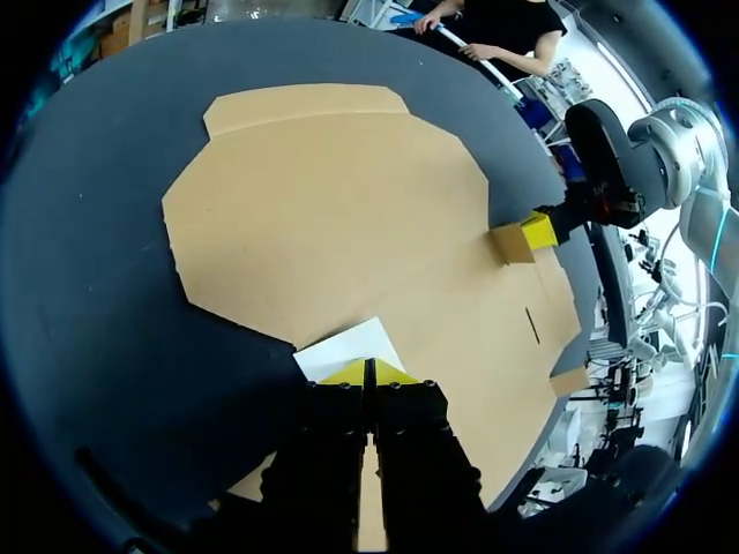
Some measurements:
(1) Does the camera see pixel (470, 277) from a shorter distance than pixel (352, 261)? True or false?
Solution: False.
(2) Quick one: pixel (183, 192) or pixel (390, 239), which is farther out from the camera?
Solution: Pixel (390, 239).
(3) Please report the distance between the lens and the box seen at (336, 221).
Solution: 5.3 inches.
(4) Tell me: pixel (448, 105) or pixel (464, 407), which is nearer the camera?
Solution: Pixel (464, 407).
